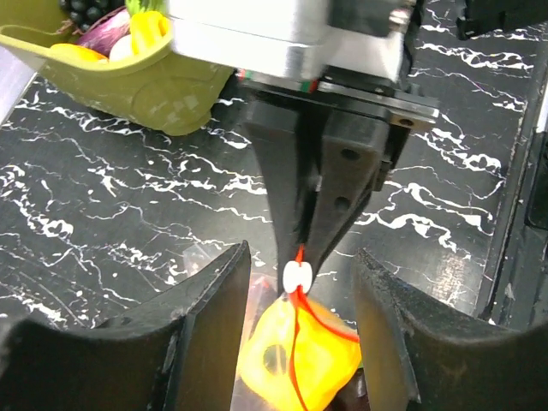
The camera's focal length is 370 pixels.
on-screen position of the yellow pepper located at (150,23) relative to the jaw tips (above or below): Above
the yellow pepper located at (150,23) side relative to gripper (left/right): Left
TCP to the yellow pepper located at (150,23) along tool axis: 13.4 in
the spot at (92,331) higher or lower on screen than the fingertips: Lower
